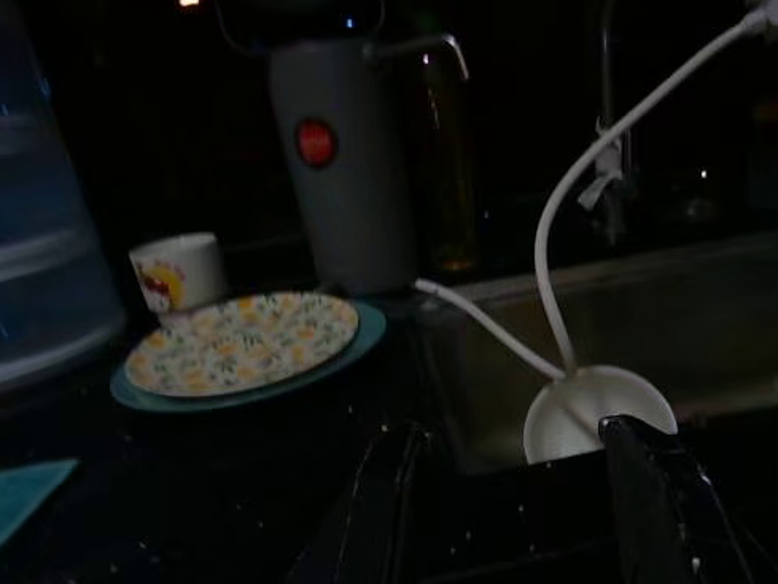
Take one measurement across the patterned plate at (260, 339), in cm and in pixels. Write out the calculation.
Actual size: about 18.1 cm
Edge pixels: (126, 373), (356, 316)
Size in pixels = sqrt((356 - 126)^2 + (373 - 316)^2) = 237 px
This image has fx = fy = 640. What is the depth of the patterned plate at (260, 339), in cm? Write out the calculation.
Distance from the camera = focal length * actual size / size in pixels = 640 * 18.1 / 237 = 48.9 cm
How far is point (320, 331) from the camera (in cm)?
53.4
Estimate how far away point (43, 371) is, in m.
0.556
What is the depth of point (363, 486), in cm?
8.6
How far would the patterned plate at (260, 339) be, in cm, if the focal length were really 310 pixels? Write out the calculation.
Distance from the camera = focal length * actual size / size in pixels = 310 * 18.1 / 237 = 23.7 cm
